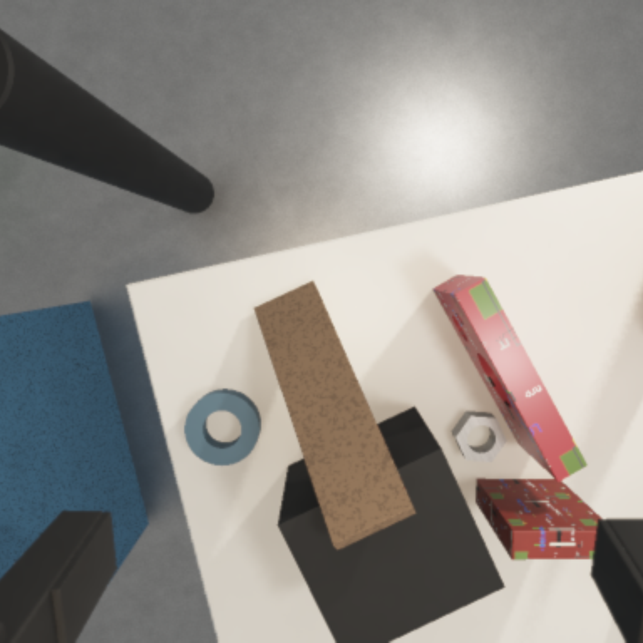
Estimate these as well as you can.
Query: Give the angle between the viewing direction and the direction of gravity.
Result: 5 degrees
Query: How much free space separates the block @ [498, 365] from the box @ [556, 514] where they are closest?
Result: 3.1 centimeters
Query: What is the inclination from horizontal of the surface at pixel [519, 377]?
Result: 0 degrees
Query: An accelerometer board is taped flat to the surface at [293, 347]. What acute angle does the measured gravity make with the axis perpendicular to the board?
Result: 45 degrees
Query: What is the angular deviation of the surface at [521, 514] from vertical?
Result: 0 degrees
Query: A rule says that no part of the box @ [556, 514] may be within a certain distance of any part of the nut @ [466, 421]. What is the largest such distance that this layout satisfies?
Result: 2.1 centimeters
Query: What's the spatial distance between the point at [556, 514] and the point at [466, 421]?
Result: 10.4 centimeters
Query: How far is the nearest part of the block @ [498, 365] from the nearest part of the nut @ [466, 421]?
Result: 0.8 centimeters
